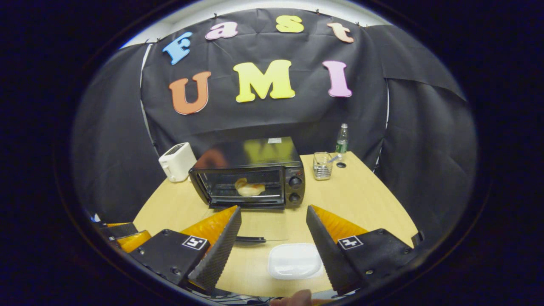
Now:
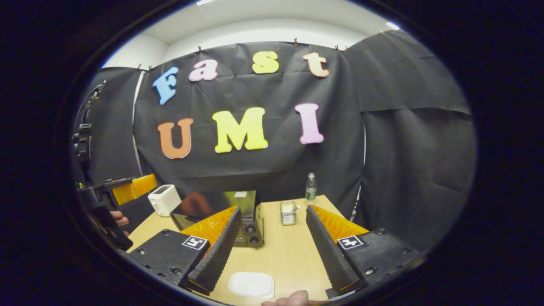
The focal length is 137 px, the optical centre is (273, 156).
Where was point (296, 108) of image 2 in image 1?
[323, 63]
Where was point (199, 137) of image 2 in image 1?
[217, 89]
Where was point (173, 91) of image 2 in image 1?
[187, 50]
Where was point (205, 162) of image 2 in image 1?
[225, 114]
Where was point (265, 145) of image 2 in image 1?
[292, 95]
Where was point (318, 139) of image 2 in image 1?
[346, 94]
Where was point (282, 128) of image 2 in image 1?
[310, 80]
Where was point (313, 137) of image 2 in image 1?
[342, 92]
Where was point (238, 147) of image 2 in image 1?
[262, 96]
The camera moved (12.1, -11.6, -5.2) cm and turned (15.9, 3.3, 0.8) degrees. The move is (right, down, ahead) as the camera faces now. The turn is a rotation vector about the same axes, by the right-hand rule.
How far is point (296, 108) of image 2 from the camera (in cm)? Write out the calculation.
Match in image 1: (323, 63)
Lens distortion: too large to triangulate
Depth by eye: about 89.5 cm
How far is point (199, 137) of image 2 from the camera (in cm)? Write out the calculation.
Match in image 1: (217, 89)
Lens distortion: too large to triangulate
Depth by eye: about 84.3 cm
